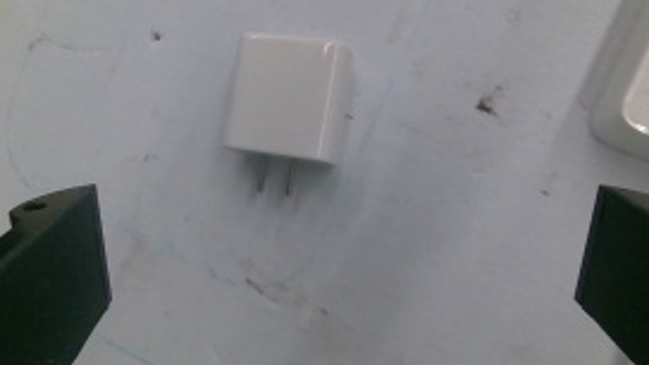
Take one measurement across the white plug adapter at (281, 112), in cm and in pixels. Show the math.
Actual size ≈ 5.1 cm
Opposite edges: (229, 104), (349, 123)
Size in the image = √((349 - 229)² + (123 - 104)²) = 121 px
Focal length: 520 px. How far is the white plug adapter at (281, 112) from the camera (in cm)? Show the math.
Distance from the camera = focal length × actual size / size in the image = 520 × 5.1 / 121 = 21.9 cm
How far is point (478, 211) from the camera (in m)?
0.217
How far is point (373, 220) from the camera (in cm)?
22.6
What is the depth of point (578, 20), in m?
0.211
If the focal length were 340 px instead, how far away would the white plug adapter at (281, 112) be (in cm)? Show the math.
Distance from the camera = focal length × actual size / size in the image = 340 × 5.1 / 121 = 14.3 cm
